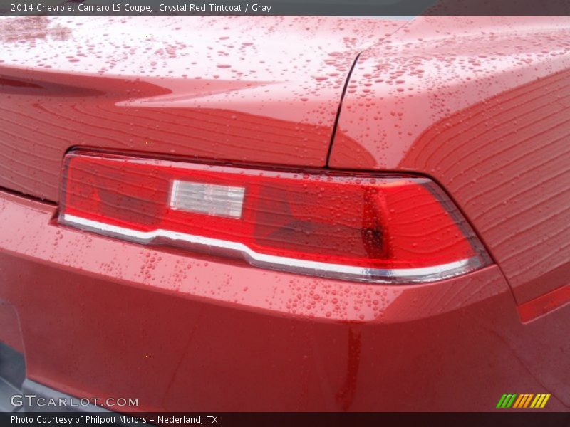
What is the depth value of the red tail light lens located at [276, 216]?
97.4 centimeters

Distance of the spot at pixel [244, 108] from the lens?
99.2 centimeters

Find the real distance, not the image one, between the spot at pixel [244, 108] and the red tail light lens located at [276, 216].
12.5 centimeters

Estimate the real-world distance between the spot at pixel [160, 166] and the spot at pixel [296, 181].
15.7 centimeters

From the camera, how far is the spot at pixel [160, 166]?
100.8 centimeters

